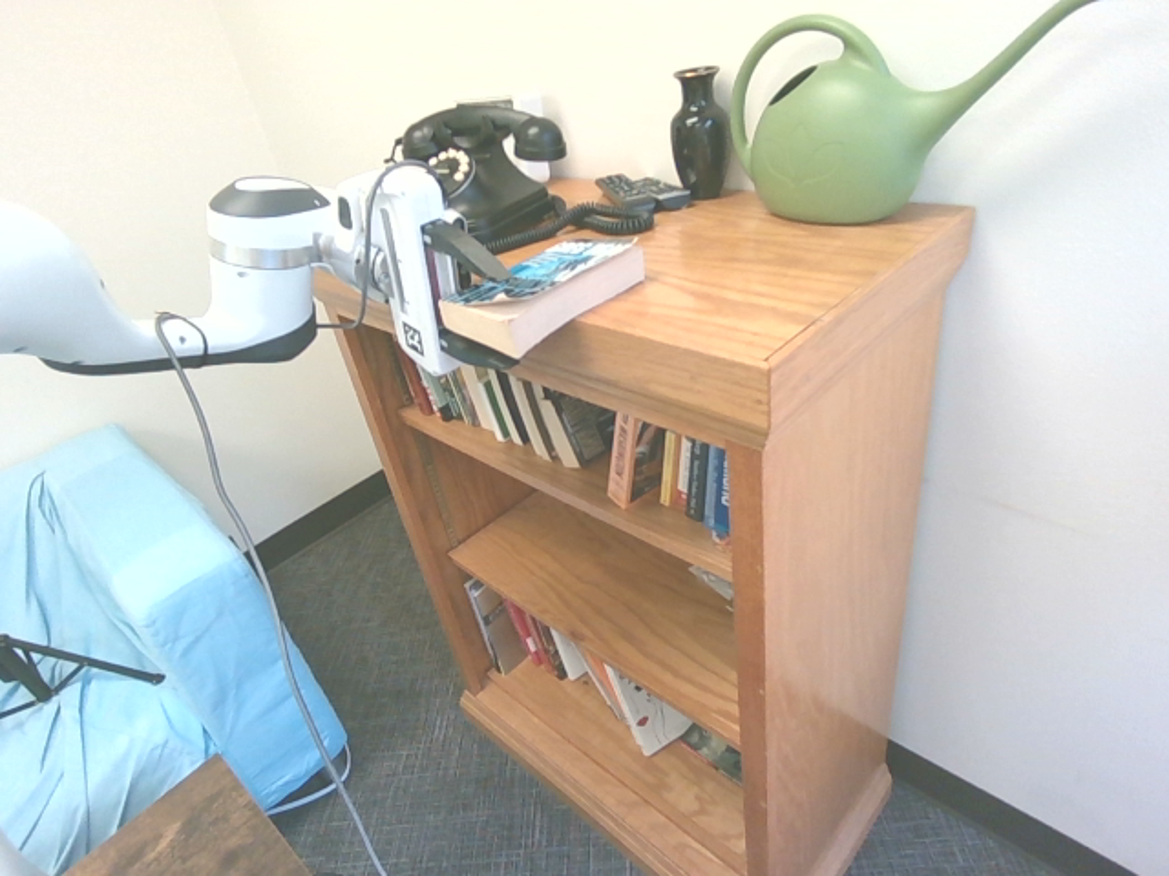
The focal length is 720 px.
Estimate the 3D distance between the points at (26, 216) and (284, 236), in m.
0.208
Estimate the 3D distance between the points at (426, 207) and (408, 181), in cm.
2.5
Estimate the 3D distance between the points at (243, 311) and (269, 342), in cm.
3.7
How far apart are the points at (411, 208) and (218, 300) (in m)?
0.234
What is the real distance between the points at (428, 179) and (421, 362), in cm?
19.3
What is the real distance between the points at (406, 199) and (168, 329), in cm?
24.9
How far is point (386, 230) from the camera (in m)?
0.674
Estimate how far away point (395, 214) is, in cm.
64.3
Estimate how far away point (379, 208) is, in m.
0.663
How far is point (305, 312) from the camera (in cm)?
74.1
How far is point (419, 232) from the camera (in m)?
0.641
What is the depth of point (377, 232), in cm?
67.8
